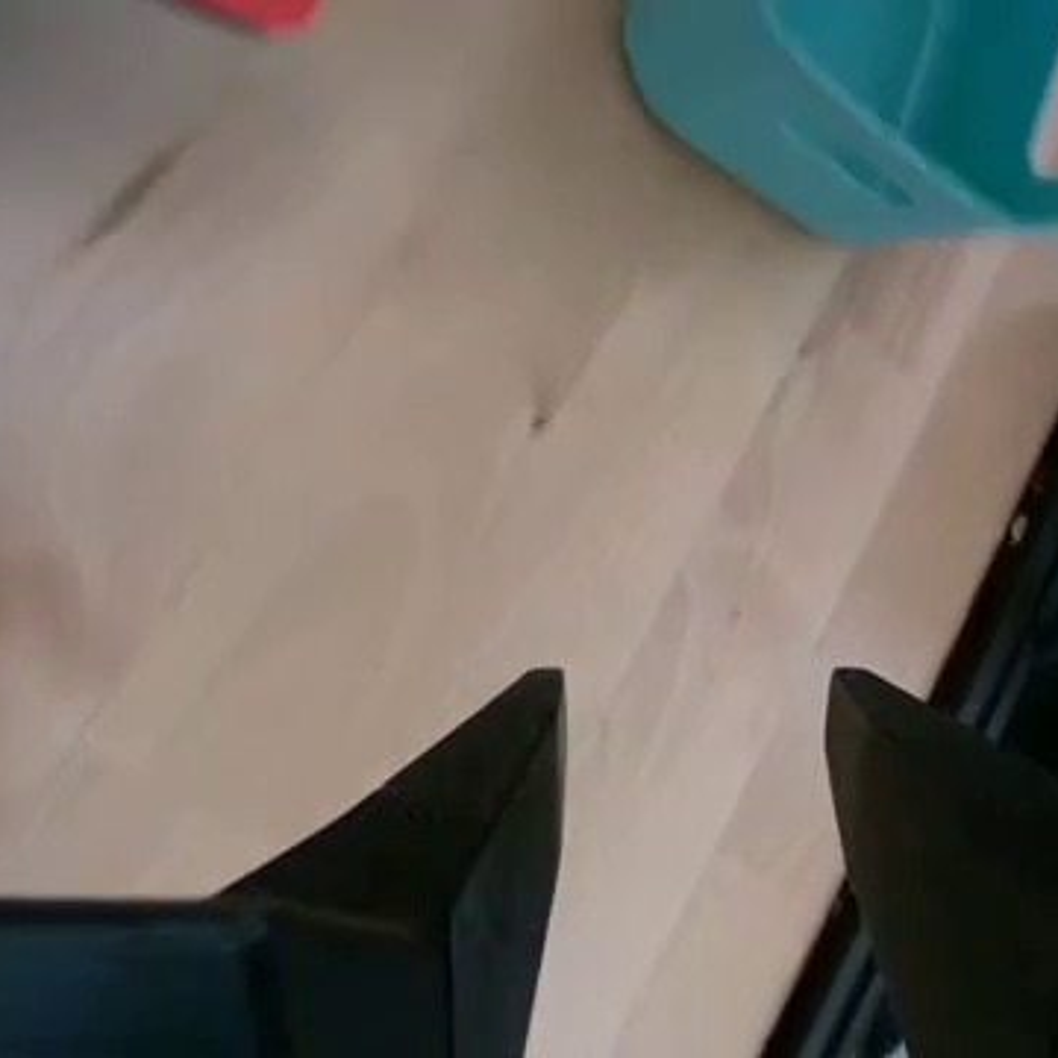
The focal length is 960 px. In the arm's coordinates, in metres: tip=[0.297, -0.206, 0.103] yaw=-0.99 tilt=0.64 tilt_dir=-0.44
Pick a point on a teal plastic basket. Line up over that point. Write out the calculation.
Teal plastic basket: at (906, 92)
Going straight down, the gripper lands at: (392, 618)
Error right in the image ≈ 0.134 m
Error up in the image ≈ 0.131 m
Image right, in the arm's axes = (cos(yaw), sin(yaw)) = (cos(-0.99), sin(-0.99)) = (0.549, -0.836)
Image up, in the arm's axes = (-sin(yaw), cos(yaw)) = (0.836, 0.549)
Move = error right · image right + error up · image up = 0.134 · (0.549, -0.836) + 0.131 · (0.836, 0.549) = (0.183, -0.040) m
New position = tip + move = (0.297, -0.206) + (0.183, -0.040) = (0.480, -0.246) m
Distance to move = √(0.183² + (-0.040)²) = 0.187 m
Lined up before the move (within 0.02 m)? 0.187 ≥ 0.02, so no
